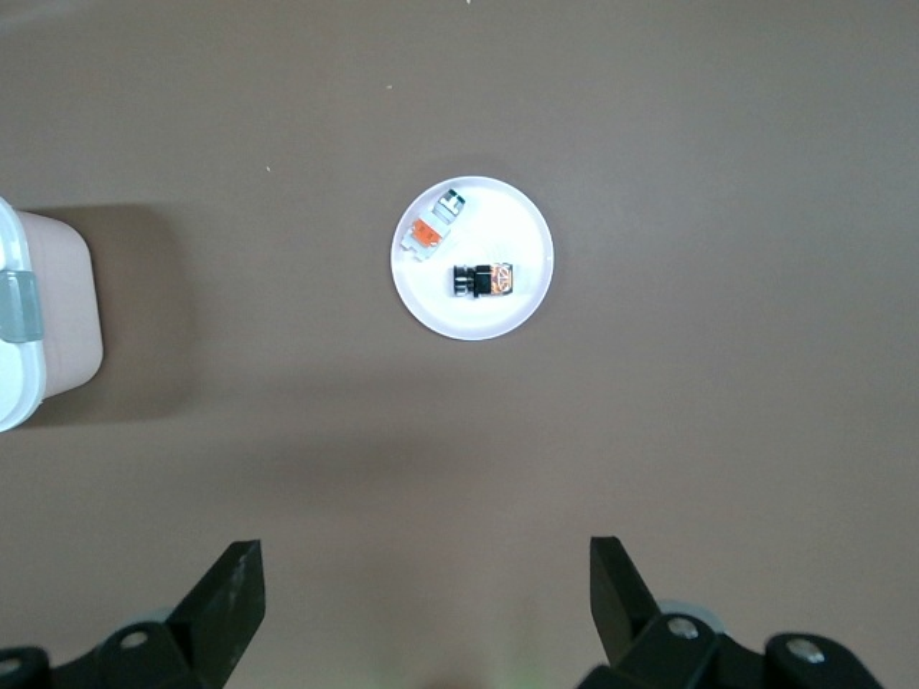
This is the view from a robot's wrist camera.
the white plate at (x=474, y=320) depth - 64.8 centimetres
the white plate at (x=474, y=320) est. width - 18.5 centimetres
